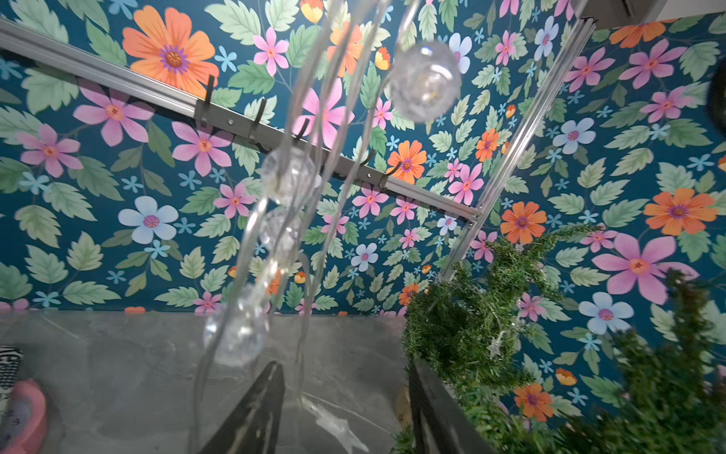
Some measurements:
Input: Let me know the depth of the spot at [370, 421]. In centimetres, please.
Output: About 50.8 centimetres
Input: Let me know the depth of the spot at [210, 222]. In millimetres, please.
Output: About 514 millimetres
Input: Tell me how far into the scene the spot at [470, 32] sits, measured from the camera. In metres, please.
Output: About 0.560 metres
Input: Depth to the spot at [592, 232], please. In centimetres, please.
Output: About 61.7 centimetres
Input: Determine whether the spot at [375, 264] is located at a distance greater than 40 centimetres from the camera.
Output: Yes
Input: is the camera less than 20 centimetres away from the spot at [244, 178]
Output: No
